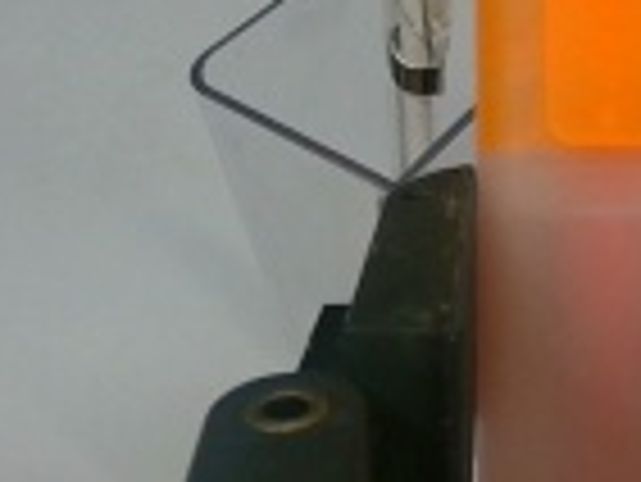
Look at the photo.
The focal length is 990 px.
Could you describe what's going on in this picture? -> A dark gripper part with a round, metal-rimmed hole rises from the bottom, close to something orange and translucent pinkish on the right. Behind it are a thin, dark bent line and a clear, shiny piece with a dark band. The background is a plain pale grey.
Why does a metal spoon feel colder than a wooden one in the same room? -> Metal conducts heat away from your hand faster than wood does, so it feels colder even at the same temperature.
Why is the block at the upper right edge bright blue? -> It's actually orange, not blue.
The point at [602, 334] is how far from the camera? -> about 8.1 centimetres
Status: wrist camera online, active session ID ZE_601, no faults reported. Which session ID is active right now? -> The active session ID is ZE_601.
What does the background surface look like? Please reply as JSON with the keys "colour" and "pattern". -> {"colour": "pale grey", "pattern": "plain"}
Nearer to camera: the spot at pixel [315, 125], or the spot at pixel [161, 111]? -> the spot at pixel [315, 125]
